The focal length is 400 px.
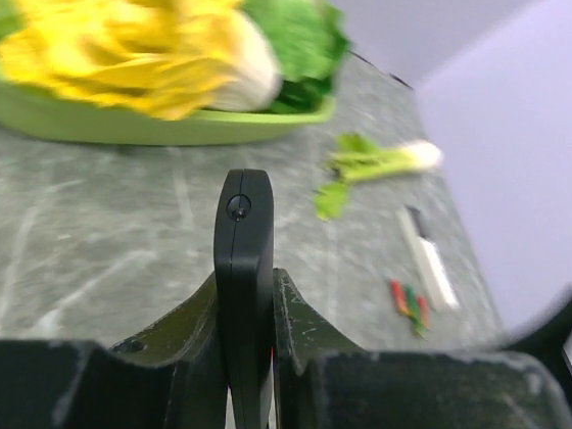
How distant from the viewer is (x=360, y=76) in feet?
2.42

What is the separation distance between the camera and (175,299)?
30.6cm

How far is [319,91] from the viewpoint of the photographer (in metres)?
0.42

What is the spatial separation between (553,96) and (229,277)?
82.5 centimetres

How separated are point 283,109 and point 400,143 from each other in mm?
378

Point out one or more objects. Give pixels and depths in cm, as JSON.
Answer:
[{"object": "remote control", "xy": [244, 236], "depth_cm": 8.8}, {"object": "batteries", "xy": [408, 302], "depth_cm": 51.7}]

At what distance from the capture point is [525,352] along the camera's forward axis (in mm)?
278

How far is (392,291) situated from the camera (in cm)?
51.3

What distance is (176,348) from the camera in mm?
74

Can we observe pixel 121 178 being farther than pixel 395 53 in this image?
No

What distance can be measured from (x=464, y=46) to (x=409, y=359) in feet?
3.07

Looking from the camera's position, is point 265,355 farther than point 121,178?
No

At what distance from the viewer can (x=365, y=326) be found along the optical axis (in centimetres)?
44.8

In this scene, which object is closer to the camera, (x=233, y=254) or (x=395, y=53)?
(x=233, y=254)

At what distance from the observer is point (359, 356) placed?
34 mm

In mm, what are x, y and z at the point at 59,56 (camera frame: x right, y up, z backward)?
(-121, 84, -210)

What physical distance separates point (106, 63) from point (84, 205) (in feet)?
0.39

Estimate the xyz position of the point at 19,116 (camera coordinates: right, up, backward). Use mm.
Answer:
(-171, 63, -250)
